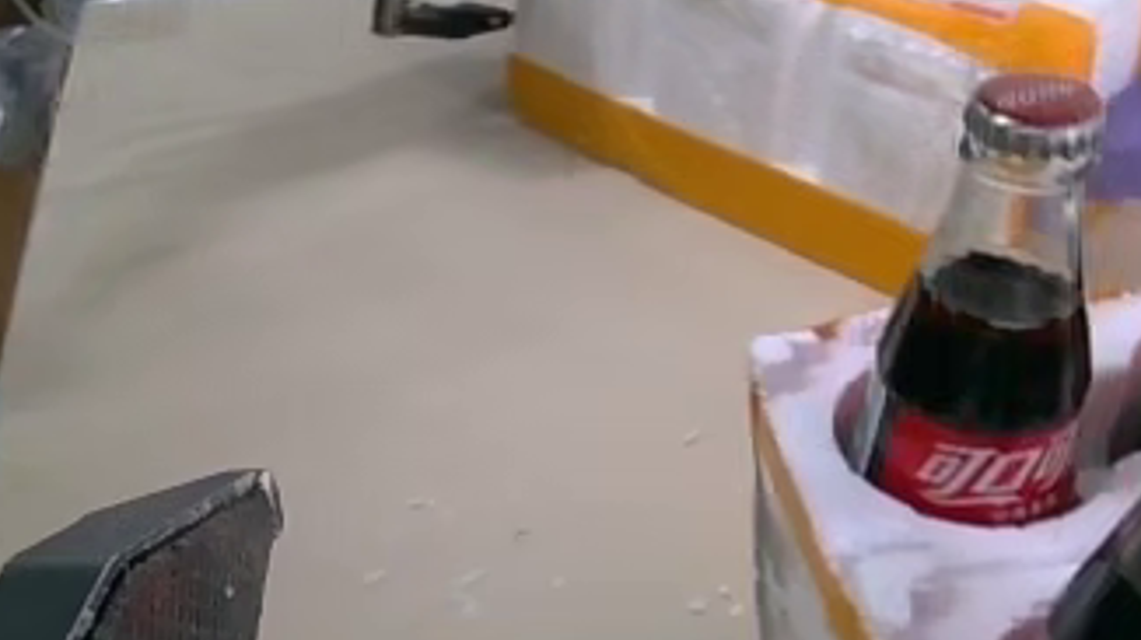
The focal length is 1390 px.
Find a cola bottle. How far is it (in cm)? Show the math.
Position in the image: (957, 428)
Endpoints: (949, 521), (1001, 79)
Apparent size = √((1001 - 949)² + (521 - 79)²) = 445 px
Real size ≈ 9.6 cm
Distance from the camera = focal length × real size / apparent size = 1390 × 9.6 / 445 = 30.0 cm
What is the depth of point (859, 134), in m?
0.52
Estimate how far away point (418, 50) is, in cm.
71.9
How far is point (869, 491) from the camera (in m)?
0.32
